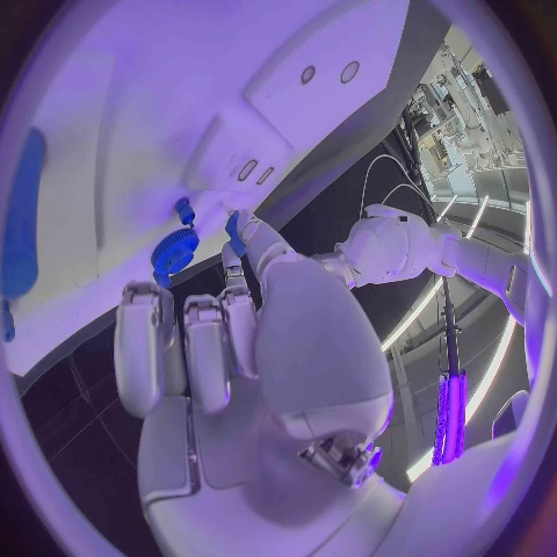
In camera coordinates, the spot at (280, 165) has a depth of 0.170 m.
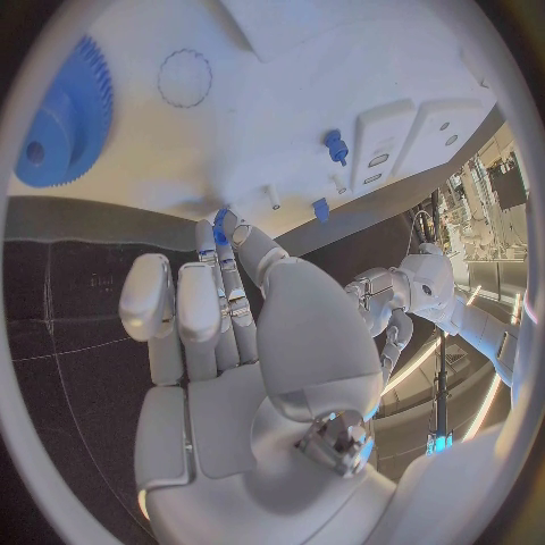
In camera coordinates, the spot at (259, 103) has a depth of 0.061 m.
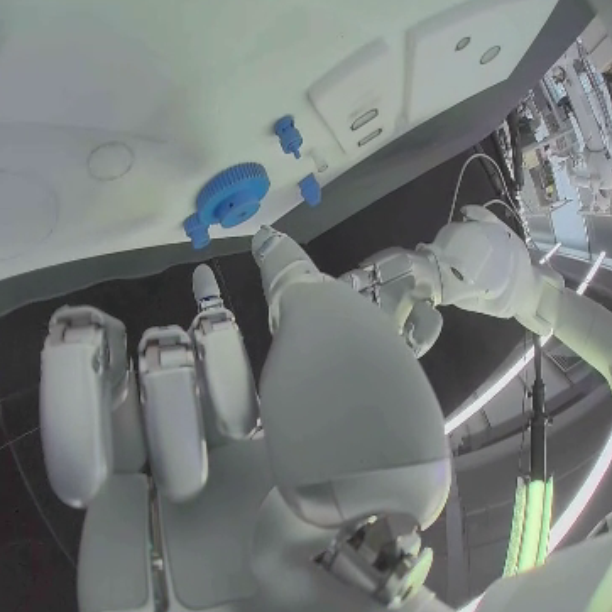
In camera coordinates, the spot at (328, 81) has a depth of 0.104 m.
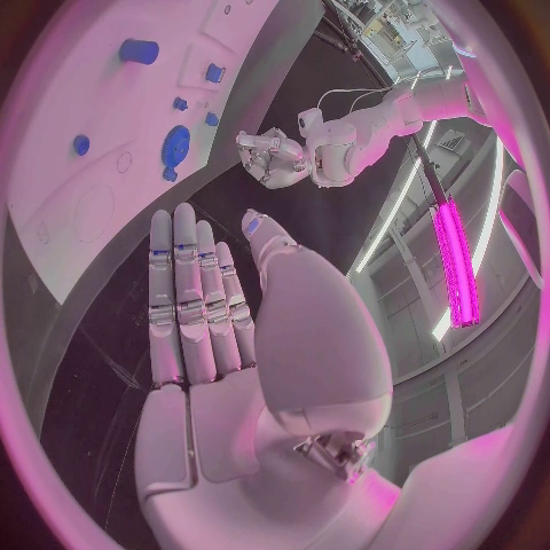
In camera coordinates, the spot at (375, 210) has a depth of 1.023 m.
